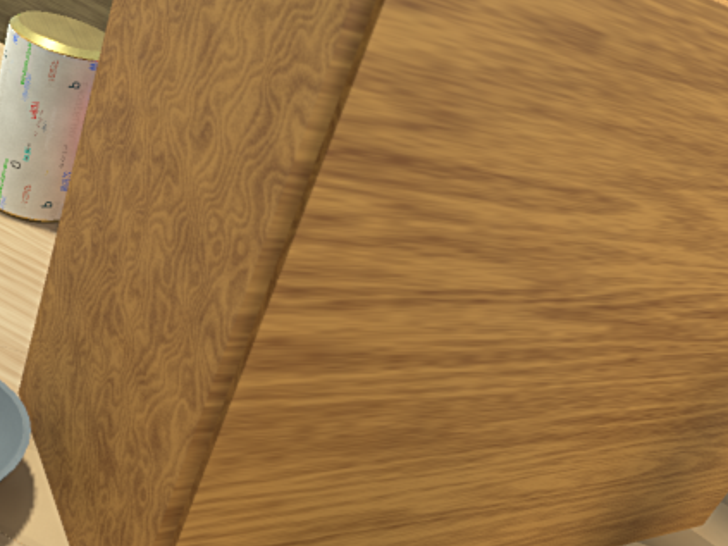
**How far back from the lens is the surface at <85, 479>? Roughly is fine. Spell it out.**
three hundred fifty-three millimetres

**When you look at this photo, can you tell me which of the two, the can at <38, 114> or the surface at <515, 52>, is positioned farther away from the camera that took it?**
the can at <38, 114>

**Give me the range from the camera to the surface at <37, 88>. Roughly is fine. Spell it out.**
five hundred twenty-eight millimetres

